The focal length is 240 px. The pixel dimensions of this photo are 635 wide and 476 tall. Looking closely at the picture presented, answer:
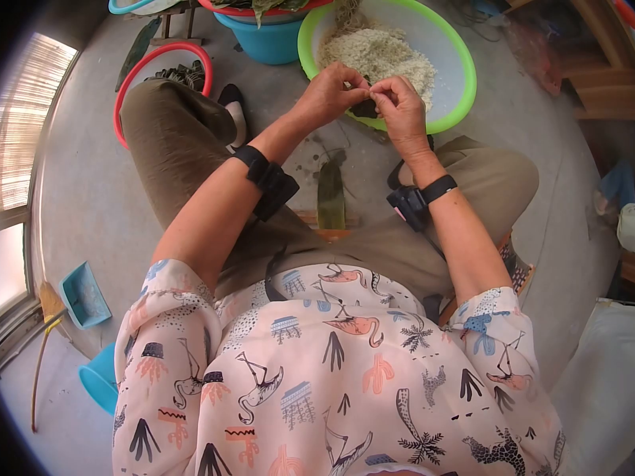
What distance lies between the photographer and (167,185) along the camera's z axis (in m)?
0.27

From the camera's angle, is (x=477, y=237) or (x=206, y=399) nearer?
(x=206, y=399)

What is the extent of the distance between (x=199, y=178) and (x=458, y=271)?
36.4 centimetres

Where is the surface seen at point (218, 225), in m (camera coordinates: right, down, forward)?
(-0.101, -0.013, 0.234)

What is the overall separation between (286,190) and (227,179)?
4.02 inches

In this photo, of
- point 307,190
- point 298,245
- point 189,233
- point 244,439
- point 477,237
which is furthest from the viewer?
point 307,190

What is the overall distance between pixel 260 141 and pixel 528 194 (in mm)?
418

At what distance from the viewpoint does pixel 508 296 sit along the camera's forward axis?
0.22 meters

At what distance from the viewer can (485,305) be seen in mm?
236

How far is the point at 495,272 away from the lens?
24.3 cm

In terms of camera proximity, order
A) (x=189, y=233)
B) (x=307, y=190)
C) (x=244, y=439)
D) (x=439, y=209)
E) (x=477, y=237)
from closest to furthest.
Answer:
(x=244, y=439), (x=189, y=233), (x=477, y=237), (x=439, y=209), (x=307, y=190)

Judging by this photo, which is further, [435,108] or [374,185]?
[374,185]

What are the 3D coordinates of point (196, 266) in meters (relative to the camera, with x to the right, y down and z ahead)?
(-0.127, 0.029, 0.232)

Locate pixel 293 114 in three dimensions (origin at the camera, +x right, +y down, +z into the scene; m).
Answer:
(-0.032, -0.150, 0.271)

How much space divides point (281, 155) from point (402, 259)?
236 millimetres

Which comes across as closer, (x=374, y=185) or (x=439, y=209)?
(x=439, y=209)

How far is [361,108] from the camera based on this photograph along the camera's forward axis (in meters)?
0.33

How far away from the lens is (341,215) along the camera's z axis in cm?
75.2

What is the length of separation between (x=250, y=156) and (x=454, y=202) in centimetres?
26.0

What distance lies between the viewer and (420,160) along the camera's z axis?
303 mm

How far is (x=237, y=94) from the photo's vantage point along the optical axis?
65.6 cm

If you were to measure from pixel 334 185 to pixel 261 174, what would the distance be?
53.0 cm

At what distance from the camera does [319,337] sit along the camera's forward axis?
0.18 m
